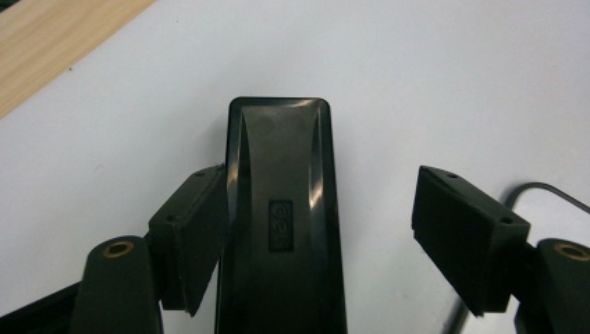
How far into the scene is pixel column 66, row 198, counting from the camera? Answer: About 15.9 cm.
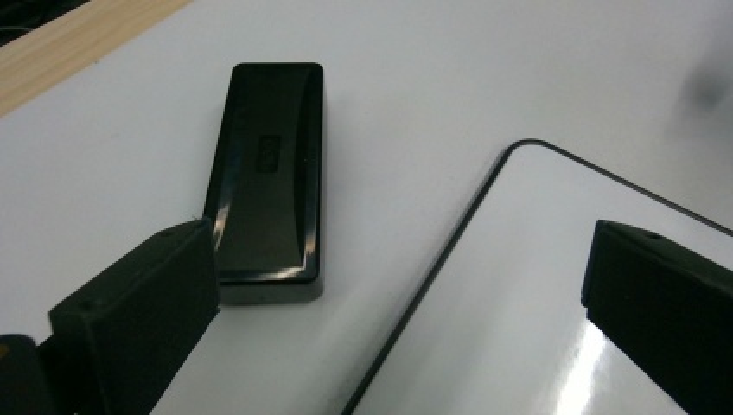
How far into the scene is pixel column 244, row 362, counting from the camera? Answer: About 15.8 cm.
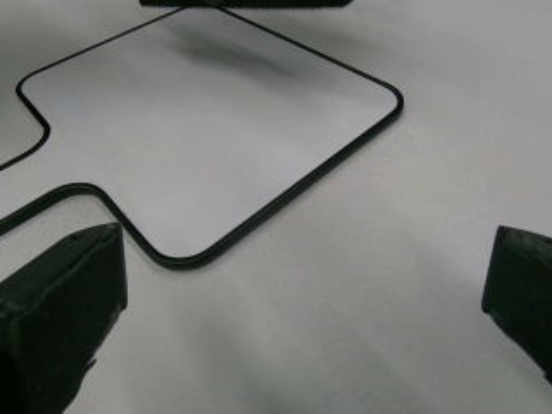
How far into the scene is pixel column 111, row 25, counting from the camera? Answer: About 29.9 cm.
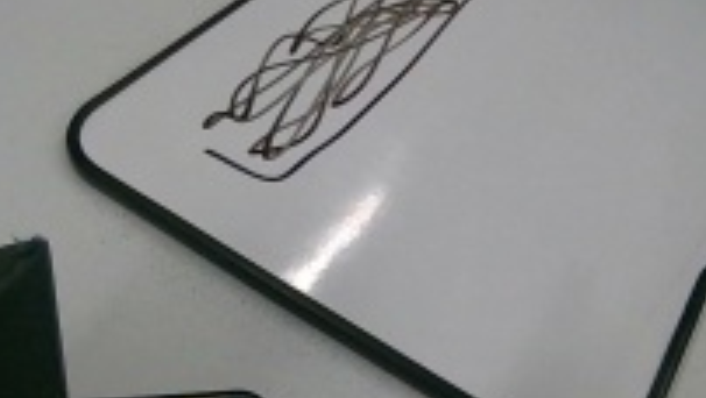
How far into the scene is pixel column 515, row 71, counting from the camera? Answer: About 23.9 cm.
